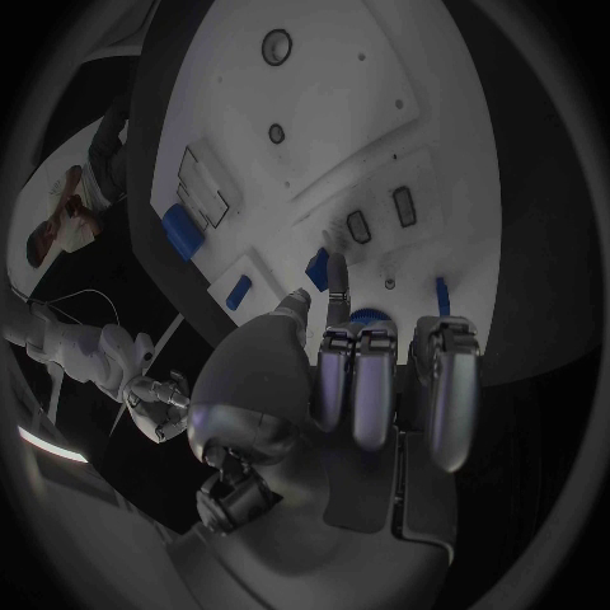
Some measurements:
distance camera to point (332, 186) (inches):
4.8
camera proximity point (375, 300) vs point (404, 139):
point (404, 139)
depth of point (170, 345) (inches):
39.0
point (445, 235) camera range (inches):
4.2
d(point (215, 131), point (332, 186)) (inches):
4.7
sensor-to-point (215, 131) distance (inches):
4.6
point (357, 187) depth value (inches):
4.3
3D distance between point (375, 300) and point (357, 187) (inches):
3.9
